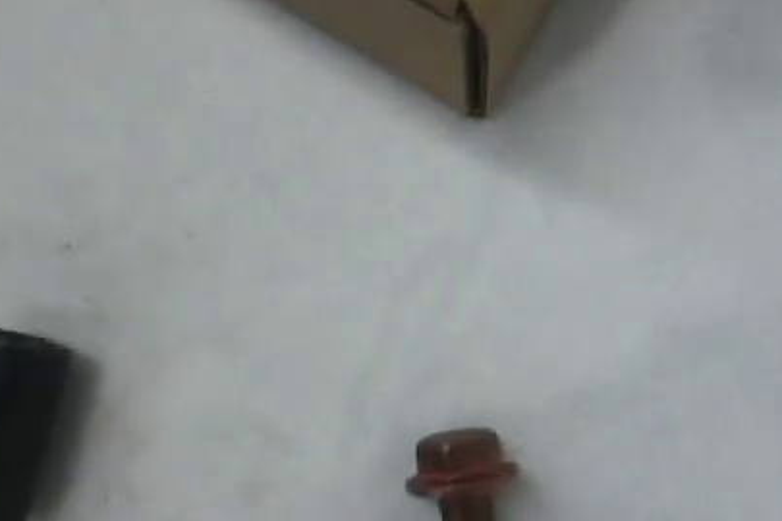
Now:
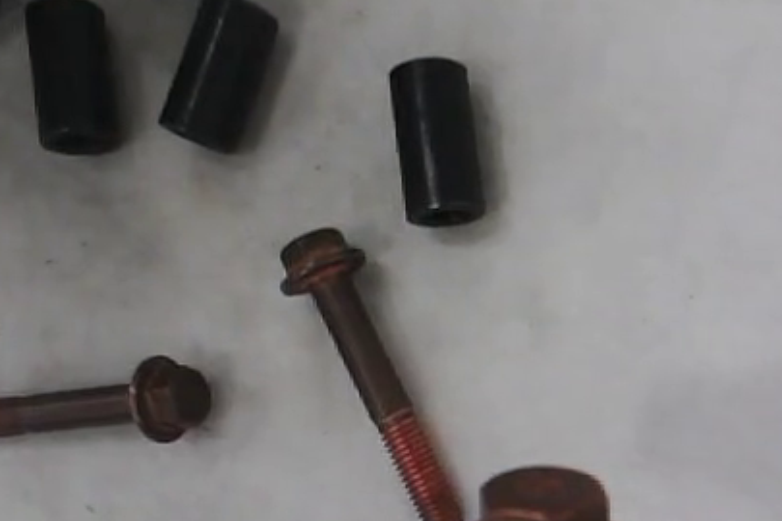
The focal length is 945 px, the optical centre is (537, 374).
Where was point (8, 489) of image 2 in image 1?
out of view
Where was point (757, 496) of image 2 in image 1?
out of view
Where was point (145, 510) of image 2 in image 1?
out of view
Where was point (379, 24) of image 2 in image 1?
out of view
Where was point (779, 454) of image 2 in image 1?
out of view
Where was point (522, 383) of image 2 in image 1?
out of view
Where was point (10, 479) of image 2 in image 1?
out of view
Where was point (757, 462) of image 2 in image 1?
out of view
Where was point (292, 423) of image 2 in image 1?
out of view
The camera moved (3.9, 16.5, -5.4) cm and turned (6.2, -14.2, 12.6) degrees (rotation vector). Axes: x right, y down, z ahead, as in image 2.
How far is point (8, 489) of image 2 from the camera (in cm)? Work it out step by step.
In image 1: out of view, so can't triangulate
Depth ≈ 24.1 cm
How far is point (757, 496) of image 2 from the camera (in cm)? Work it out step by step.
In image 1: out of view, so can't triangulate
Depth ≈ 20.5 cm
